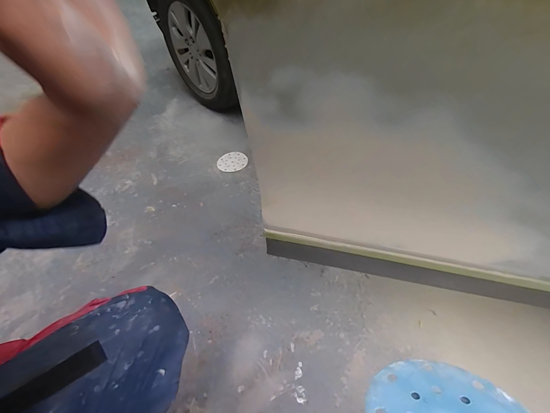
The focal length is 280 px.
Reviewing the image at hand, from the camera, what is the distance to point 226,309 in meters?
0.843

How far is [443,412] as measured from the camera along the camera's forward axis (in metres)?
0.269

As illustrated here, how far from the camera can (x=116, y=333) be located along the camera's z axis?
0.429m

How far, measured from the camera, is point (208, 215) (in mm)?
1099

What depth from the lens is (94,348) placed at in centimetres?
41.1

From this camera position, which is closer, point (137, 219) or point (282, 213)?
point (282, 213)

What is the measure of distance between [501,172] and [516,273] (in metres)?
0.162

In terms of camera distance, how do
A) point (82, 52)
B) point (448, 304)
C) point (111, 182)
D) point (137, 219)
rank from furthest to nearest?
point (111, 182), point (137, 219), point (448, 304), point (82, 52)

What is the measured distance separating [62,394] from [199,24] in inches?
56.31

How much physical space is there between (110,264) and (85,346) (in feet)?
2.142

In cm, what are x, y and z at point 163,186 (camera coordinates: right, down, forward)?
(-49.3, -8.7, 122.7)

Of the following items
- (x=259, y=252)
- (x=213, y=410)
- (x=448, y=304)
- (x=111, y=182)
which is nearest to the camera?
(x=213, y=410)

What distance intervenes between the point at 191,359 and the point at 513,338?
2.741 feet

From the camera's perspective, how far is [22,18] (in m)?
0.131

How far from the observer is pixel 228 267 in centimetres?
93.5

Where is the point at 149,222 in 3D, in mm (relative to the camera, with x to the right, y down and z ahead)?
(-505, 63, 1108)

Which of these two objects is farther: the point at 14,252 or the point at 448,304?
the point at 14,252

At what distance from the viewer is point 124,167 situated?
130.5 cm

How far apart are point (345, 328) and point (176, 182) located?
0.907 metres

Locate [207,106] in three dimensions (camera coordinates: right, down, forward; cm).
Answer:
(-39.1, -58.0, 160.7)

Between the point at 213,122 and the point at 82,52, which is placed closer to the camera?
the point at 82,52

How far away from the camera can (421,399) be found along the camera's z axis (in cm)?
28.4

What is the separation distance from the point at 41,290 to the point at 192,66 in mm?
1257
